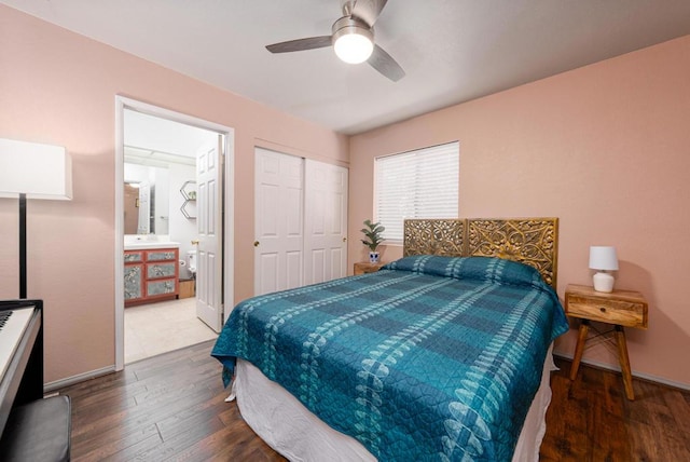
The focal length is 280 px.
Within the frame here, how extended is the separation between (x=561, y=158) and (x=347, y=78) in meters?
2.04

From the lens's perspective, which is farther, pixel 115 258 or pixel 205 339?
pixel 205 339

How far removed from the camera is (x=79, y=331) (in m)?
2.03

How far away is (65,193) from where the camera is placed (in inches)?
65.3

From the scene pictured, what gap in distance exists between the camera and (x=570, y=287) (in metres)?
2.26

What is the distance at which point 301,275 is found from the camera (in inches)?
141

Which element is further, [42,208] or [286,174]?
[286,174]

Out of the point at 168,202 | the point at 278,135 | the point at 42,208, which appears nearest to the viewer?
the point at 42,208

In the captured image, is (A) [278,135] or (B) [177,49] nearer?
(B) [177,49]

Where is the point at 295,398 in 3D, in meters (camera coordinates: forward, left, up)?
(1.36, 0.24, -0.82)

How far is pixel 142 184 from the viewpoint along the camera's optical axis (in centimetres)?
435

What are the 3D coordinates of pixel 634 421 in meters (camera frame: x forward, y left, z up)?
(1.67, -1.74, -1.14)

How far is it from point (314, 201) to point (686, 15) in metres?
3.37

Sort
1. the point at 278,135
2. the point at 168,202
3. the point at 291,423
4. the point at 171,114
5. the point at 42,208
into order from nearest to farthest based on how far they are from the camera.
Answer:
1. the point at 291,423
2. the point at 42,208
3. the point at 171,114
4. the point at 278,135
5. the point at 168,202

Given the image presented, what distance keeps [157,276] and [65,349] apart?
6.89 ft

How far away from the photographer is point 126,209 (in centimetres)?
421

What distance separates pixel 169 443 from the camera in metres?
1.47

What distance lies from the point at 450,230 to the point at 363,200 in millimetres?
1339

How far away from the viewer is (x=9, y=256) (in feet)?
5.87

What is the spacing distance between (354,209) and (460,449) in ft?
11.4

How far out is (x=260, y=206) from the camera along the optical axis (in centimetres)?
315

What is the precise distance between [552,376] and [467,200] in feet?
5.63

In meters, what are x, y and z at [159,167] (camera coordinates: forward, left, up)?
(4.55, 3.05, 1.04)
